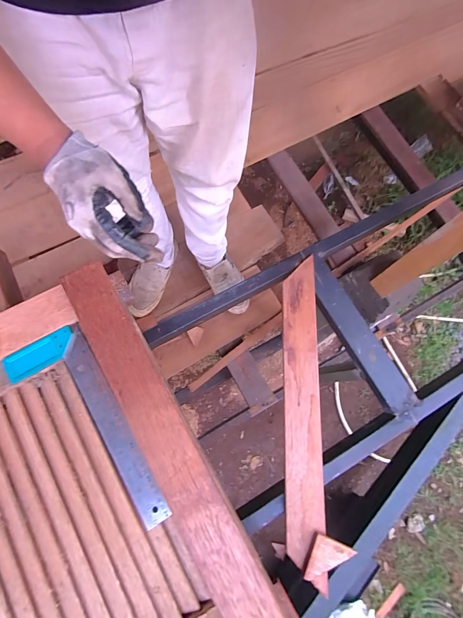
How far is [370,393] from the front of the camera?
5.524ft

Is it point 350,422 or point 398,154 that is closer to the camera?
point 398,154

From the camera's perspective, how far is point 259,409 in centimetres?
95.1

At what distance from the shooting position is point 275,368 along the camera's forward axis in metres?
1.67

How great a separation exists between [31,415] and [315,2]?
1982 millimetres

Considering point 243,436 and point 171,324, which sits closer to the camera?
point 171,324

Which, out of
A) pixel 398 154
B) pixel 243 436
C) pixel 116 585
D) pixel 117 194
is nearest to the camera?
pixel 117 194

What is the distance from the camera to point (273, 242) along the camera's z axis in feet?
3.54

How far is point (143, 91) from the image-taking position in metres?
0.43

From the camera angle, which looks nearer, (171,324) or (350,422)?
(171,324)

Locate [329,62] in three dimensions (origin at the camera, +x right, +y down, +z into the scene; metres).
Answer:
(0.452, -1.135, 1.379)

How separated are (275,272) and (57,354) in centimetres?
42.0

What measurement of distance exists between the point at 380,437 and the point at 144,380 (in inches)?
17.37

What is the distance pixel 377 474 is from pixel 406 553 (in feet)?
1.11

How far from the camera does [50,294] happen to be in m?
0.46

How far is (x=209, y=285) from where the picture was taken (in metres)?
1.02

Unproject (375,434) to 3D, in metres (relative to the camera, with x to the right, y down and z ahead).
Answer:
(0.270, 0.234, 0.558)

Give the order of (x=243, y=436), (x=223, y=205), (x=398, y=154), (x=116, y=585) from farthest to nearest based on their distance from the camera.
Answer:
(x=243, y=436) > (x=398, y=154) > (x=223, y=205) > (x=116, y=585)

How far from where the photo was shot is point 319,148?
2.17 m

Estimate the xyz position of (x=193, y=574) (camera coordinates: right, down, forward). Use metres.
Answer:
(-0.049, 0.347, 0.391)

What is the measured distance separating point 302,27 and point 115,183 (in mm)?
1692

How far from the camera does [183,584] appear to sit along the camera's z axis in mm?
387

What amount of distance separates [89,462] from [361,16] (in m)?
1.96
